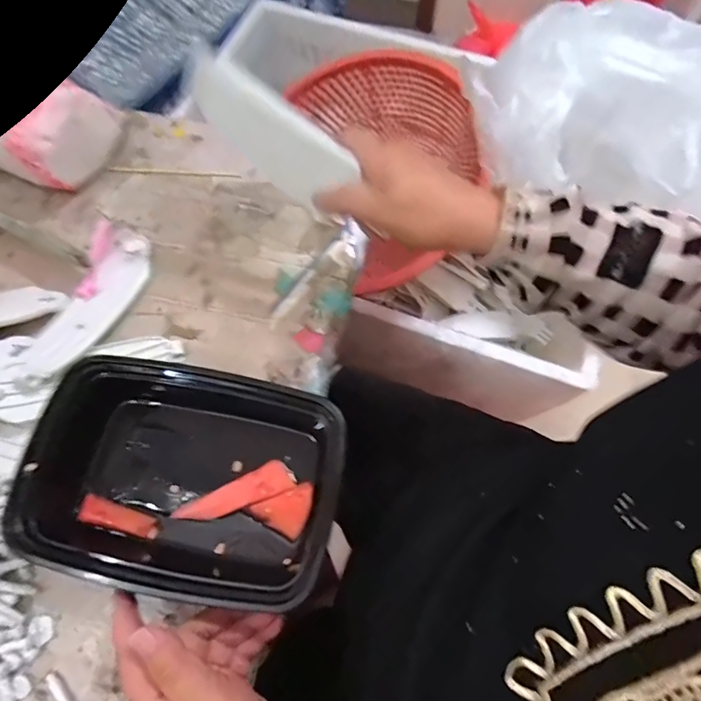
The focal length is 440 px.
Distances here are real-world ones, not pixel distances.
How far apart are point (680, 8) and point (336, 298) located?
1666 millimetres

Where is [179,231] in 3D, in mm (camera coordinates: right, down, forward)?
(-171, -119, 441)

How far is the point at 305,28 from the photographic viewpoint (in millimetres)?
980

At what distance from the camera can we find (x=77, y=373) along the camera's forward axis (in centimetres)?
33.0

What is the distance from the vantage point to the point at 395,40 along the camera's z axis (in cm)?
93.2

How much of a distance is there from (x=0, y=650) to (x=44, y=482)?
4.54 inches

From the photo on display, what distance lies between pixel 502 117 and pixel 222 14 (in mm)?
1187

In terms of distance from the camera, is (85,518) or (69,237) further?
(69,237)

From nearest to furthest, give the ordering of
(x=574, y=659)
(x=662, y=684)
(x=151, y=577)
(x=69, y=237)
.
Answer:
(x=662, y=684) < (x=574, y=659) < (x=151, y=577) < (x=69, y=237)

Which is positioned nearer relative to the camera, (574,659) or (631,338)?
(574,659)

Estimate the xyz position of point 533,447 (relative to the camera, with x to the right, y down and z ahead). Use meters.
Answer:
(0.178, 0.094, 0.430)

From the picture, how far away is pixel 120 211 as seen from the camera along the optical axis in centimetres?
45.0

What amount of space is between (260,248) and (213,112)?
0.135 meters

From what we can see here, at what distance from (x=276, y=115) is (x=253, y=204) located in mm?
151

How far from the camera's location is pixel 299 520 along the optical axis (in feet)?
1.060

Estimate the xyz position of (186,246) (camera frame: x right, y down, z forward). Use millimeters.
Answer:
(-161, -103, 434)

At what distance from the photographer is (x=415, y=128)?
76.0 cm

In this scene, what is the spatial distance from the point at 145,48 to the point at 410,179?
1422mm

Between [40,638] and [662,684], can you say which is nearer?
[662,684]

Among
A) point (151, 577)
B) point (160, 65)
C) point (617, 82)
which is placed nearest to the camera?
point (151, 577)

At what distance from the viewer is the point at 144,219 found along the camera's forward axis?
445mm

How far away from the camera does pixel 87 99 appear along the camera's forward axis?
431 millimetres

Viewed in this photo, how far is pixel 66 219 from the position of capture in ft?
1.490
